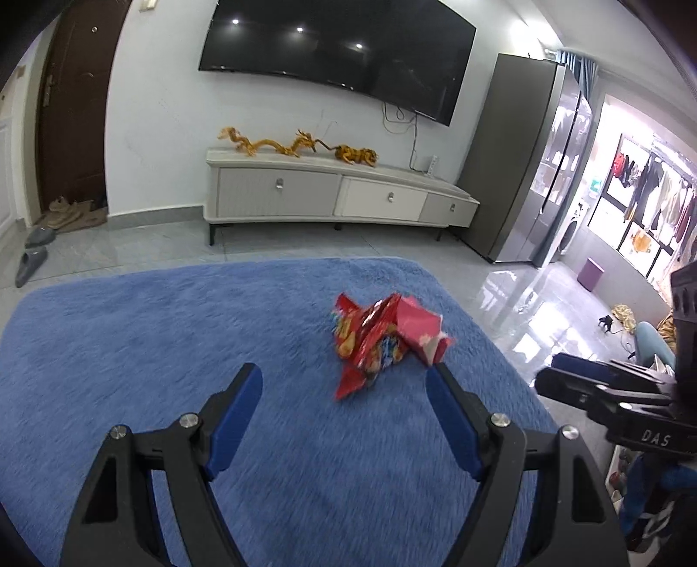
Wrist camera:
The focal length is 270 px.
**Along the viewing direction, how far away is the low drawer console at 340,196?
[a] 343 mm
[b] 666 mm
[c] 1295 mm
[d] 2517 mm**
c

**For point 293,517 and the blue shag rug at 174,348, which is farther from the camera?
[a] the blue shag rug at 174,348
[b] point 293,517**
a

**Distance, the low drawer console at 340,196 to the blue shag rug at 174,348?
[a] 2457 mm
[b] 1241 mm
[c] 4866 mm
[d] 627 mm**
b

**From the camera, how far is point 150,461?
[a] 84 mm
[b] 55 mm
[c] 36 mm**
b

**Is the separation between point 466,276 and the camera under 3000 mm?
[a] No
[b] Yes**
b

**Does the camera see point 128,308 from a shorter distance than point 352,293?
[a] No
[b] Yes**
b

**Let me check the distance from point 221,300 to point 150,461.
[a] 95 mm
[b] 136 mm
[c] 194 mm**
c

**How far away from the viewer does point 409,423 sit?
[a] 186 mm
[b] 331 mm
[c] 104 mm**
a

